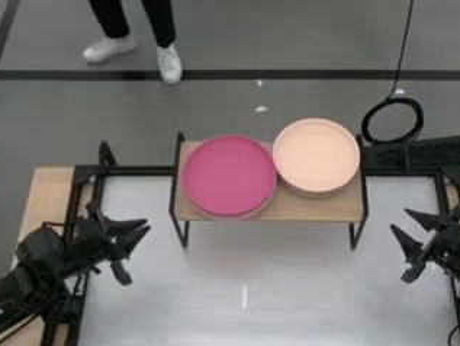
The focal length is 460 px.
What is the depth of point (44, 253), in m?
0.795
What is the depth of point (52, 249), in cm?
80.5
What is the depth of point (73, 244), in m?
0.882
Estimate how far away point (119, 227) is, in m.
0.913
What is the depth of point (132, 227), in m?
0.929
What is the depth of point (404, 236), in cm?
88.6
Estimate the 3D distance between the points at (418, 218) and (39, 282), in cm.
72.3
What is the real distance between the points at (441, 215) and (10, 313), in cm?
85.6
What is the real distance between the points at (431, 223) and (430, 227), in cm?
1.9
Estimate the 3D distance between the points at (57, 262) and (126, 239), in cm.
13.2
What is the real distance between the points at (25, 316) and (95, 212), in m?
0.253
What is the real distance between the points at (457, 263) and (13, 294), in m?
0.818
